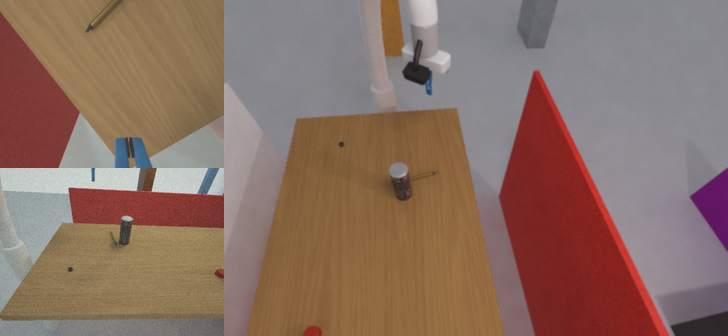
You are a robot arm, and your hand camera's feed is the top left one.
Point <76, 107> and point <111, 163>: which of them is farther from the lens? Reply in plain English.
I'd go with point <111, 163>.
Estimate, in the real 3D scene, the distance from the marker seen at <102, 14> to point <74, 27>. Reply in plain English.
My estimate is 5.8 cm.
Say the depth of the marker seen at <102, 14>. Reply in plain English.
About 32.7 cm from the camera.
